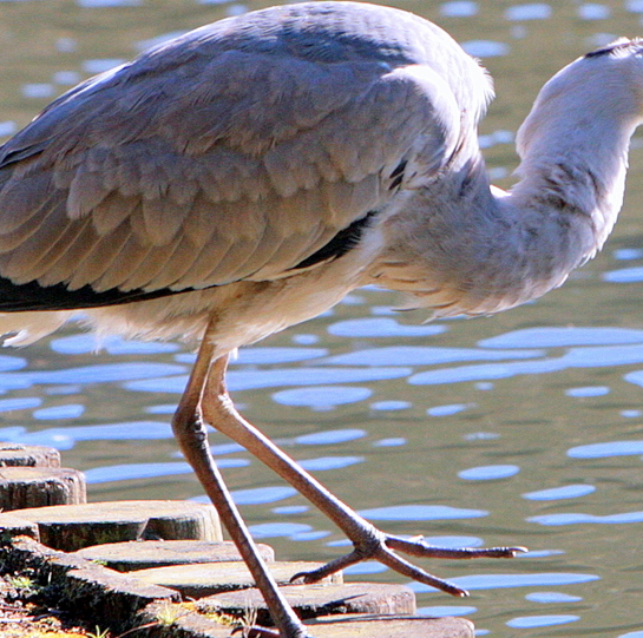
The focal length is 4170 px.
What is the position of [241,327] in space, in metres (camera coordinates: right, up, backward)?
(-0.22, -0.02, -11.22)

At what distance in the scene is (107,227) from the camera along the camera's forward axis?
35.7ft

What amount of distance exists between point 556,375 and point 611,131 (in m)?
6.49

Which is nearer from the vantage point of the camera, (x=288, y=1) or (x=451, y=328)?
(x=451, y=328)

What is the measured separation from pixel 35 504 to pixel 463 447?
4683mm

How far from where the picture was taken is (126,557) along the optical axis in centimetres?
1107

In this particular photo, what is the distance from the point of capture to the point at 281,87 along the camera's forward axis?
1064 centimetres

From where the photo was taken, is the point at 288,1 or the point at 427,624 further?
the point at 288,1

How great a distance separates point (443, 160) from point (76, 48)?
17.5 m

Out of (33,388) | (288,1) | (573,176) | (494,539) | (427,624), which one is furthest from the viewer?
(288,1)

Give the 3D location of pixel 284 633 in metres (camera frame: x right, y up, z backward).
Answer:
(-0.08, -0.72, -9.52)

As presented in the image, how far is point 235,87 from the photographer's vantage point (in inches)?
421

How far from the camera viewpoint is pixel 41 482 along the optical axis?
12129 millimetres

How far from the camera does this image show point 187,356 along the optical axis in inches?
780

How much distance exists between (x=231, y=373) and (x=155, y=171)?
802 centimetres

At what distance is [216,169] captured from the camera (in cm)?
1077

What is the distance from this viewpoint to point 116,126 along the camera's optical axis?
35.5 ft

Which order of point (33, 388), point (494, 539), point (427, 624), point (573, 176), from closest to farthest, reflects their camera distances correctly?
1. point (427, 624)
2. point (573, 176)
3. point (494, 539)
4. point (33, 388)

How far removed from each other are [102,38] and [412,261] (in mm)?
17488

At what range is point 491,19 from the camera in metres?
29.3

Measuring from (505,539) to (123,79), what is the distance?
4.24 metres

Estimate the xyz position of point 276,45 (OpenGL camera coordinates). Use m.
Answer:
(-0.12, 0.71, -10.77)

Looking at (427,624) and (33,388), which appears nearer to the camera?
(427,624)
